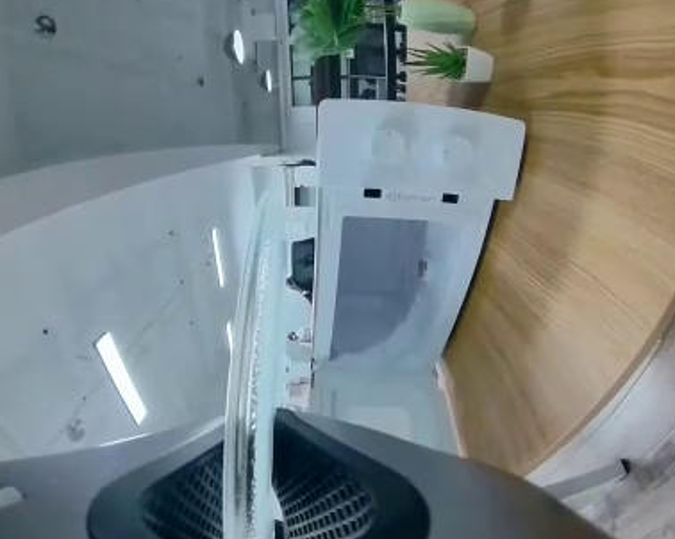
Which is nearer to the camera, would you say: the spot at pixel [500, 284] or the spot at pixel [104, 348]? The spot at pixel [500, 284] is closer.
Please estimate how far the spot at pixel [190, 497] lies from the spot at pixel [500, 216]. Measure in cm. The distance is about 44.7 cm.
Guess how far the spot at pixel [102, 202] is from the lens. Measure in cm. About 232.5 cm.
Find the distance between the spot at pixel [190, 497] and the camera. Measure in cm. Around 5.8 cm.
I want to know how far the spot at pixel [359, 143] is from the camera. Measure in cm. Approximately 28.4 cm.
